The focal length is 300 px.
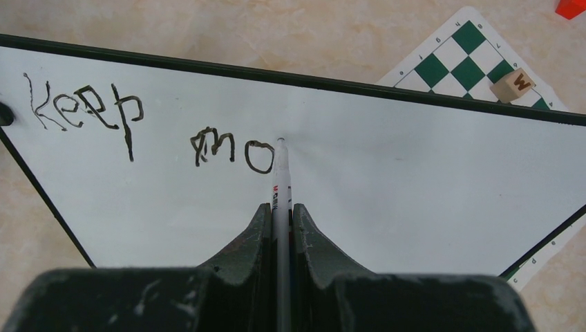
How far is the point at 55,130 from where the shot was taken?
0.648 feet

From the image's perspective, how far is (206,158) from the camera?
20.5cm

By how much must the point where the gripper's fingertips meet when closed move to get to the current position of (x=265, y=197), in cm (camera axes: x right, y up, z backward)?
(-1.8, -0.2, -7.8)

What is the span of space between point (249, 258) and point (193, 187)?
16.1 centimetres

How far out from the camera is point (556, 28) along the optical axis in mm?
431

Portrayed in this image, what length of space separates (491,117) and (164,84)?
189 millimetres

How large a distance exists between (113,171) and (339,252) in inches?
7.86

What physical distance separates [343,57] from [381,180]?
0.850 ft

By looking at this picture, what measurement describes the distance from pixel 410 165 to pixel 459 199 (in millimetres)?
54

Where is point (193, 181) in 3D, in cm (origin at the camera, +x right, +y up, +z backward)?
(-7.4, -1.0, -22.1)

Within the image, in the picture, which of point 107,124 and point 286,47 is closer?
point 107,124

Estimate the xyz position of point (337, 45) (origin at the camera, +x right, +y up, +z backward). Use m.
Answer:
(0.061, 0.169, -0.412)

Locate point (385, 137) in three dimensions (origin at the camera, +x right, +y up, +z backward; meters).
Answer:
(0.057, 0.018, -0.184)

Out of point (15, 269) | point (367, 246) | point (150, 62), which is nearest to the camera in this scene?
point (150, 62)

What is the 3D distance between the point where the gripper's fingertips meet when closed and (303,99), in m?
0.064

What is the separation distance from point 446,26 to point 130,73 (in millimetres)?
427

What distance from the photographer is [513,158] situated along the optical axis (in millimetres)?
188

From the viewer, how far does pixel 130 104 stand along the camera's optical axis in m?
0.181

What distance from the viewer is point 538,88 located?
16.58 inches

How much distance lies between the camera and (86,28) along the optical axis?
1.308 ft

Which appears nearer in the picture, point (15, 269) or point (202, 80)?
point (202, 80)

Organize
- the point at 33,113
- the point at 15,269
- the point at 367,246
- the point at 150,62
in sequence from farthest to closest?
1. the point at 15,269
2. the point at 367,246
3. the point at 33,113
4. the point at 150,62

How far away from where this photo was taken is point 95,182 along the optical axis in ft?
0.751

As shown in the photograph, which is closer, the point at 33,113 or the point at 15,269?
the point at 33,113

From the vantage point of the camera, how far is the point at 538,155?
0.186 meters

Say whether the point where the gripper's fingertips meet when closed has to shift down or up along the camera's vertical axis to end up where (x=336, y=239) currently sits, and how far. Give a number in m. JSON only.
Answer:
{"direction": "down", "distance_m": 0.041}

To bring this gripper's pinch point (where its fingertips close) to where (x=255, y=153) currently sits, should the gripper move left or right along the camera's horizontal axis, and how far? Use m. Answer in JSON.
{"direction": "left", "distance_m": 0.021}
